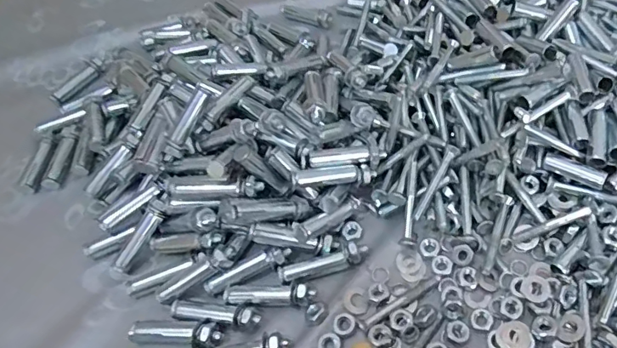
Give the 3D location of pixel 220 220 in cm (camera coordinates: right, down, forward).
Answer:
(-5.1, 2.9, 33.0)

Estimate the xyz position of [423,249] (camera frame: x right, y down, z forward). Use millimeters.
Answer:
(75, 48, 308)

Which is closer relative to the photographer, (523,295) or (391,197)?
(523,295)

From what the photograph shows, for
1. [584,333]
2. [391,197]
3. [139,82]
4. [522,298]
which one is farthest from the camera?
[139,82]

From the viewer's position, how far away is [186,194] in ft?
1.097

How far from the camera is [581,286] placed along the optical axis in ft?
0.867

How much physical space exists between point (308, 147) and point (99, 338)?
168 millimetres

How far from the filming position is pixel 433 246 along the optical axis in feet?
1.008

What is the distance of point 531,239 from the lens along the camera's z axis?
0.290 meters

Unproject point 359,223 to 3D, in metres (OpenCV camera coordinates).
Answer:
(0.036, 0.033, 0.332)

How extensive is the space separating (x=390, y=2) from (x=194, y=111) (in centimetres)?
21.2

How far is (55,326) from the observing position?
34.2cm

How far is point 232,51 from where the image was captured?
42.4 centimetres

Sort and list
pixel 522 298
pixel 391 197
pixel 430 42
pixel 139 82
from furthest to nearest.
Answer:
pixel 139 82 → pixel 430 42 → pixel 391 197 → pixel 522 298

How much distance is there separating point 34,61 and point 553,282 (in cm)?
49.5

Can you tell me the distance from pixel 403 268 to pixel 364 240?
33mm

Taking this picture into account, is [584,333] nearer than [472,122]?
Yes

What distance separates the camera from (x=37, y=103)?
0.479 meters

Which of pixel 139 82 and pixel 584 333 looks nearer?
pixel 584 333

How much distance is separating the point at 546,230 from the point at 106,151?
31.8 centimetres

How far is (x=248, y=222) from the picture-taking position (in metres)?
0.315

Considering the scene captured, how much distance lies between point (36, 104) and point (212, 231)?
0.247m

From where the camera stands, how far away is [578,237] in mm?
277
